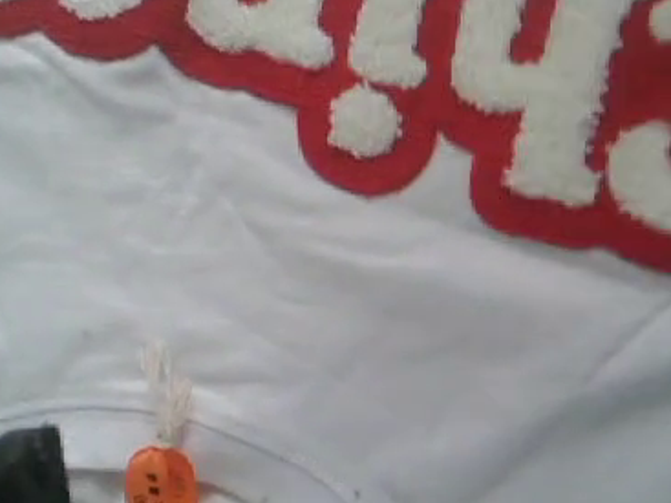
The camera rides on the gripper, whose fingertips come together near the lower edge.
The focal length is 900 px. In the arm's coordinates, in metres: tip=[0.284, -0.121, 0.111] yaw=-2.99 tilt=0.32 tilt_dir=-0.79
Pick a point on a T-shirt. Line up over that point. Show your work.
T-shirt: pixel (487, 163)
Where the gripper would land: (460, 318)
Error right in the image ≈ 0.005 m
Error up in the image ≈ 0.042 m
Image right, in the arm's axes = (cos(yaw), sin(yaw)) = (cos(-2.99), sin(-2.99)) = (-0.989, -0.151)
Image up, in the arm's axes = (-sin(yaw), cos(yaw)) = (0.151, -0.989)
Move = error right · image right + error up · image up = 0.005 · (-0.989, -0.151) + 0.042 · (0.151, -0.989) = (0.001, -0.042) m
Goal = tip + move = (0.284, -0.121) + (0.001, -0.042) = (0.285, -0.163) m
Length of the move = √(0.001² + (-0.042)²) = 0.042 m
Lined up to begin with (within 0.02 m)? 0.042 ≥ 0.02, so no
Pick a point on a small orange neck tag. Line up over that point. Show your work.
Small orange neck tag: pixel (161, 478)
Where the gripper would land: (460, 318)
Error right in the image ≈ -0.081 m
Error up in the image ≈ -0.045 m
Image right, in the arm's axes = (cos(yaw), sin(yaw)) = (cos(-2.99), sin(-2.99)) = (-0.989, -0.151)
Image up, in the arm's axes = (-sin(yaw), cos(yaw)) = (0.151, -0.989)
Move = error right · image right + error up · image up = -0.081 · (-0.989, -0.151) + (-0.045) · (0.151, -0.989) = (0.073, 0.057) m
Goal = tip + move = (0.284, -0.121) + (0.073, 0.057) = (0.357, -0.064) m
Length of the move = √(0.073² + 0.057²) = 0.093 m
Lined up to begin with (within 0.02 m)? 0.093 ≥ 0.02, so no
